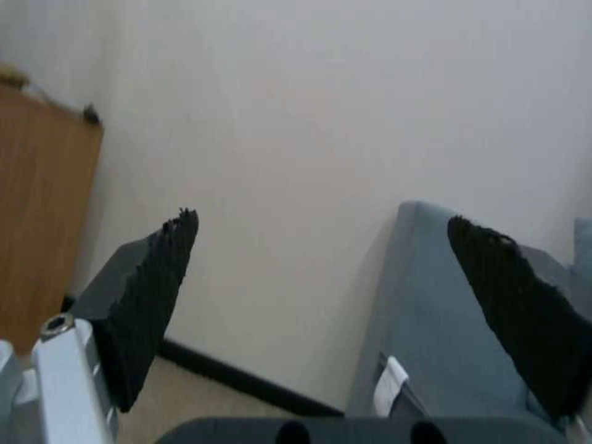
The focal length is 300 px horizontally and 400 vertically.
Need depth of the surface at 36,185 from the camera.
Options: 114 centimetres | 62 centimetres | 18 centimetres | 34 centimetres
62 centimetres
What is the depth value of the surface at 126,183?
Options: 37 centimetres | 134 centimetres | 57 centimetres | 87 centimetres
87 centimetres
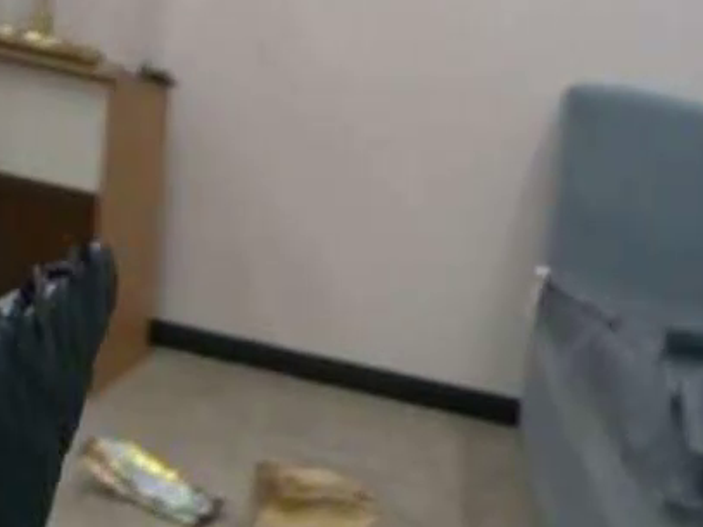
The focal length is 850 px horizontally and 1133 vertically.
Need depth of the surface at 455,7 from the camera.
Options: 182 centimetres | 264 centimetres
182 centimetres
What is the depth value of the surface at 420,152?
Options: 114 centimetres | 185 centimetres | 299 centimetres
185 centimetres
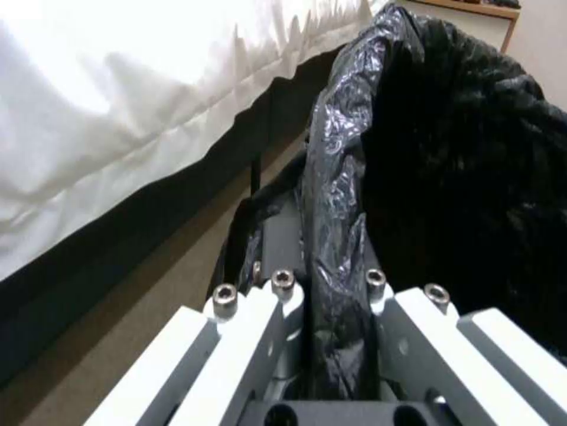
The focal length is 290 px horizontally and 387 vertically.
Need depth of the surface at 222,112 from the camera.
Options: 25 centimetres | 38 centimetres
38 centimetres
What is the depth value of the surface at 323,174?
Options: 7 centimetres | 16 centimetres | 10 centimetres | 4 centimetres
10 centimetres
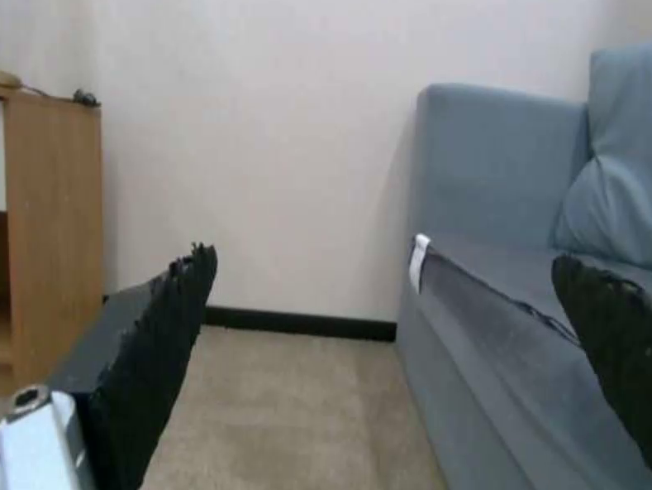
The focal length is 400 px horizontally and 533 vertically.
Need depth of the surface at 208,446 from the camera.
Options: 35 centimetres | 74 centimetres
74 centimetres
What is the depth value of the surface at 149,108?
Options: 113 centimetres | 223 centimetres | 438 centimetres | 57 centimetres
113 centimetres
